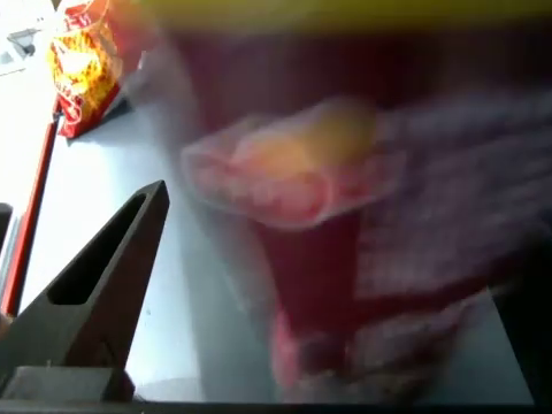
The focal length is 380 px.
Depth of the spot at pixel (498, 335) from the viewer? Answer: approximately 18.5cm
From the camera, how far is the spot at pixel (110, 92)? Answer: approximately 38.2cm
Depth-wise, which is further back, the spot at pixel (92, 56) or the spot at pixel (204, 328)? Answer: the spot at pixel (92, 56)
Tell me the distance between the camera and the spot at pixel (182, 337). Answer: approximately 20.8cm
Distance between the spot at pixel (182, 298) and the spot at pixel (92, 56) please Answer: approximately 27.3cm
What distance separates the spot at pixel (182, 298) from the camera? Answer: approximately 22.3cm
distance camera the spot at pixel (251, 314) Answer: approximately 21.0cm
